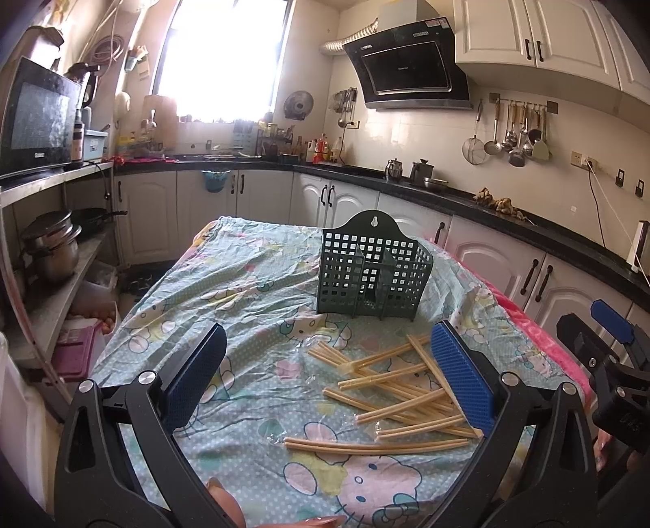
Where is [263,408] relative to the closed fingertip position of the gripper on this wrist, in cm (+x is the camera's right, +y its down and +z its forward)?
(-6.3, 11.9, 8.9)

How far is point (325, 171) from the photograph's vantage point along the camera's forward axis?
55.45 inches

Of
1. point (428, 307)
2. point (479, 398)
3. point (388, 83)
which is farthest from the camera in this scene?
point (388, 83)

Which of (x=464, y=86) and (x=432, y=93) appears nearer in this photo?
(x=464, y=86)

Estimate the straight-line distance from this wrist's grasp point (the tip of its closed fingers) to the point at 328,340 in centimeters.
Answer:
22.2

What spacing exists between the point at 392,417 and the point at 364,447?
0.163 ft

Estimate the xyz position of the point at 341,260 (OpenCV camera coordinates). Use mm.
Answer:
(25, 1, 365)

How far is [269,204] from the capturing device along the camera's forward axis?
1724mm

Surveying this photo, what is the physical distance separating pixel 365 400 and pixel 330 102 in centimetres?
252.5

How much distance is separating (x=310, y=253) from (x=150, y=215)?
1236 mm

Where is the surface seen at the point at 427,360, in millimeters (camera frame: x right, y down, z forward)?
(140, 137, 299)

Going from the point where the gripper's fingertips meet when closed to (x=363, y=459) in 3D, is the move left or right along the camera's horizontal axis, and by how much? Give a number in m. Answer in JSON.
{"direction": "right", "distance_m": 0.036}

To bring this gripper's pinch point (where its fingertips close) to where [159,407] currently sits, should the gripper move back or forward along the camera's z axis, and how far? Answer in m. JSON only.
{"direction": "back", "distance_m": 0.076}

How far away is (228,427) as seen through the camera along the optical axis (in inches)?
7.45

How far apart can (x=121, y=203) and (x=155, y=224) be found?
10.95 inches

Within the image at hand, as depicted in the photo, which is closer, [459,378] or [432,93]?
[459,378]

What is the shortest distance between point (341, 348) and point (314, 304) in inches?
4.59

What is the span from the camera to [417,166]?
134.7 centimetres

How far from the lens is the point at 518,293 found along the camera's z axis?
654 millimetres

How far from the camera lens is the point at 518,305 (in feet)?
2.145

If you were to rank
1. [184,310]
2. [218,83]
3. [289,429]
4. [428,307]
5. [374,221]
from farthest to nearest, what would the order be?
[218,83] → [428,307] → [374,221] → [184,310] → [289,429]

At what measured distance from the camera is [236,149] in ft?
6.093

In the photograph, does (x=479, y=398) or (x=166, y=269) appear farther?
(x=166, y=269)

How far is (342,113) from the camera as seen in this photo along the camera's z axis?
6.634 ft

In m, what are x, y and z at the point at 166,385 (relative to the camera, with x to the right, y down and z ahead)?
(-0.050, 0.040, 0.060)

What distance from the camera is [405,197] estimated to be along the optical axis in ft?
3.271

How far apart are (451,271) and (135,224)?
1.638 m
